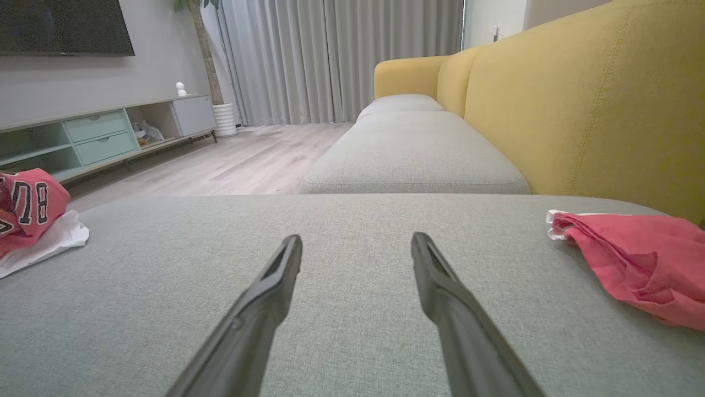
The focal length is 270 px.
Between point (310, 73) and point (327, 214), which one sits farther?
point (310, 73)

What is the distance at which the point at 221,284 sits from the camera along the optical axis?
0.27 metres

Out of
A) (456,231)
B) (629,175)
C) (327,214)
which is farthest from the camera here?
(629,175)

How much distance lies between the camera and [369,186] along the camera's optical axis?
2.116ft

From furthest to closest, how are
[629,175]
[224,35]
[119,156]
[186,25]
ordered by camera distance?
1. [224,35]
2. [186,25]
3. [119,156]
4. [629,175]

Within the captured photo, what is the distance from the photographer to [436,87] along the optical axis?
2518mm

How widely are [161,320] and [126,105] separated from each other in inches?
95.81

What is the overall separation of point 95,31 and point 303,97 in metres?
2.14

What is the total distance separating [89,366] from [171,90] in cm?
335.7

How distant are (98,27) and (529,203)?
10.022ft

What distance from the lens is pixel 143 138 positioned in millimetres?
2285

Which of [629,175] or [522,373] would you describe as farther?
[629,175]

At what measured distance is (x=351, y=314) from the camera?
228 mm

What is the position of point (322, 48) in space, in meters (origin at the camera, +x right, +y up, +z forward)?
(-0.375, 2.125, 3.319)

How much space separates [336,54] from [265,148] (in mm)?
1695

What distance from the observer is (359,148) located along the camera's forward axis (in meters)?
0.81

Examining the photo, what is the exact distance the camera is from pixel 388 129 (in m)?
1.00

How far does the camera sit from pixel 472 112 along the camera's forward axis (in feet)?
4.29

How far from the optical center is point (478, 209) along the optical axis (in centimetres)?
38.7

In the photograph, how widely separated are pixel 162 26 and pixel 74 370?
354.6cm

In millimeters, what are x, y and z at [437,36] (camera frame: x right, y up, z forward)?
(979, 2133, 3093)

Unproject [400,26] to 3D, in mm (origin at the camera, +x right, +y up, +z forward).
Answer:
(547, 2244, 3100)

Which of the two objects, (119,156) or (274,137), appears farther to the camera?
(274,137)
